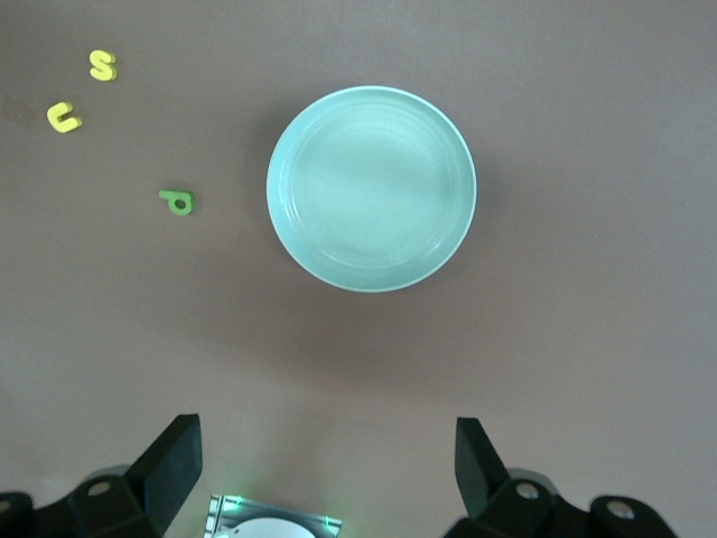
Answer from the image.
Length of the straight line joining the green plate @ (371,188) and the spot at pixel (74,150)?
approx. 29.8 cm

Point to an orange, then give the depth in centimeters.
can't see any orange

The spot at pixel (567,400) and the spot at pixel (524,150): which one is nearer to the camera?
the spot at pixel (524,150)

